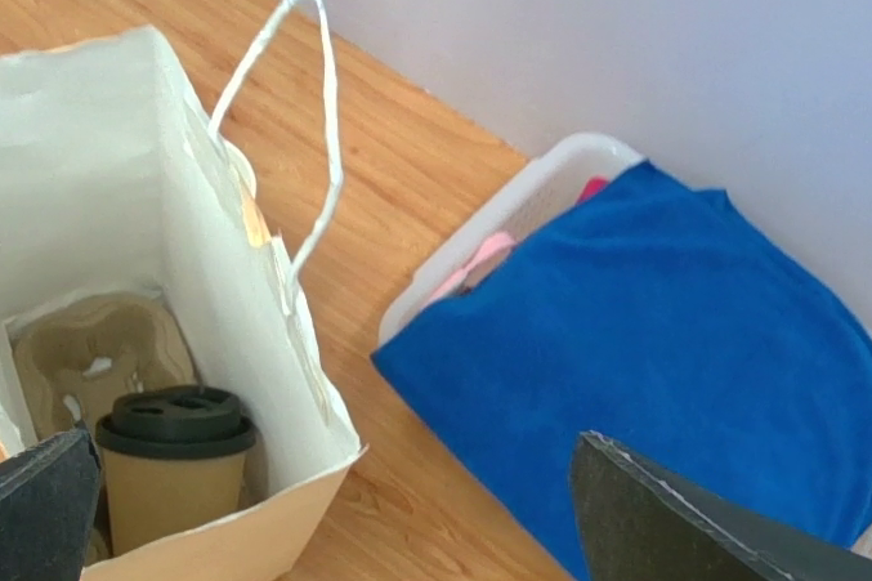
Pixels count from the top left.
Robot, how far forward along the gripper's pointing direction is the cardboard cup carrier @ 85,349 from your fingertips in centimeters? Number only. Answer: 27.8
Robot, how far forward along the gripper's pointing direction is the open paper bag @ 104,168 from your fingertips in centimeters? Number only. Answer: 26.9
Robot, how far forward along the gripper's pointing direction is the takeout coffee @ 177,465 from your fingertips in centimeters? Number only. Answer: 15.1
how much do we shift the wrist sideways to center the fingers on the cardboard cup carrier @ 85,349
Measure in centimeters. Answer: left: 17.0
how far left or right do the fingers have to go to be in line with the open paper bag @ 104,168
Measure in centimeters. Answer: left: 12.1
